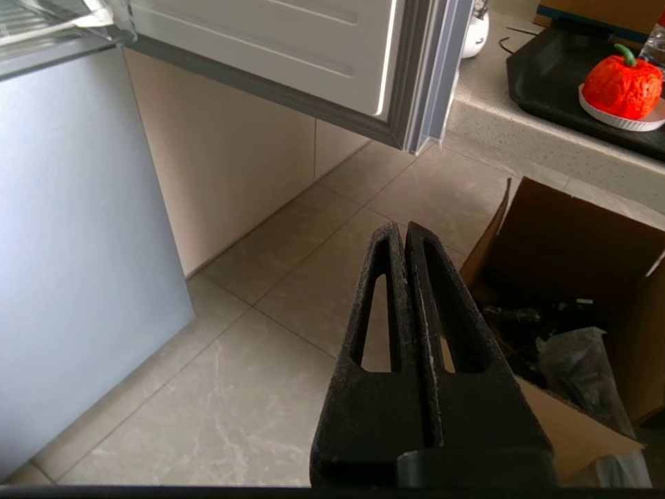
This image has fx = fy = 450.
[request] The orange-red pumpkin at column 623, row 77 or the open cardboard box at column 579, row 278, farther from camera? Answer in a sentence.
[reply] Out of the orange-red pumpkin at column 623, row 77 and the open cardboard box at column 579, row 278, the one further from the camera is the open cardboard box.
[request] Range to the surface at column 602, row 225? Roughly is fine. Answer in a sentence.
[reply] The z-distance from the camera to the surface at column 602, row 225 is 107 cm.
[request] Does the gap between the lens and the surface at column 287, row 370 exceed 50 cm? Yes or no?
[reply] Yes.
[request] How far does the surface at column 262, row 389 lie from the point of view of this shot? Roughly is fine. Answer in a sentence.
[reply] Seen from the camera, the surface at column 262, row 389 lies at a depth of 113 cm.
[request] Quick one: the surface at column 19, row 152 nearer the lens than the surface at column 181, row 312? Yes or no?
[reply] Yes.
